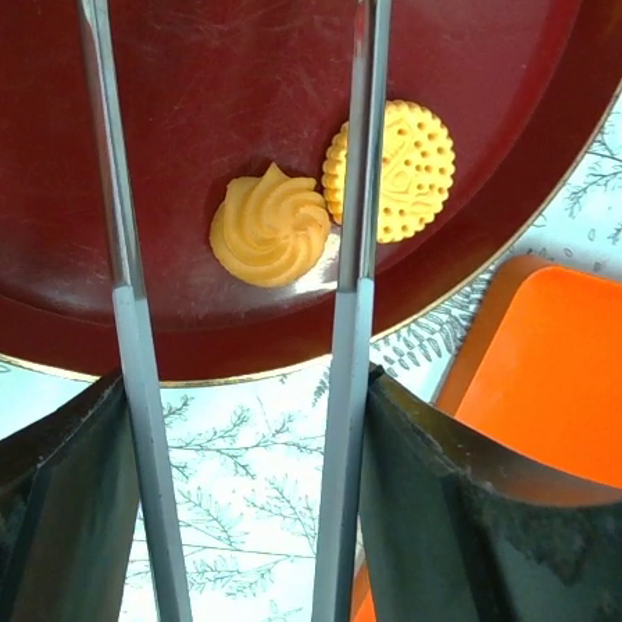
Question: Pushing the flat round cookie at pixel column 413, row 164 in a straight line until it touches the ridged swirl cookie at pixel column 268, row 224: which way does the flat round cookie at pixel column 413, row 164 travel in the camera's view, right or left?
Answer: Left

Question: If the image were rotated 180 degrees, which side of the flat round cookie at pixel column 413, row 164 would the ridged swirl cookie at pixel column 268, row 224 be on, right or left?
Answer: Right

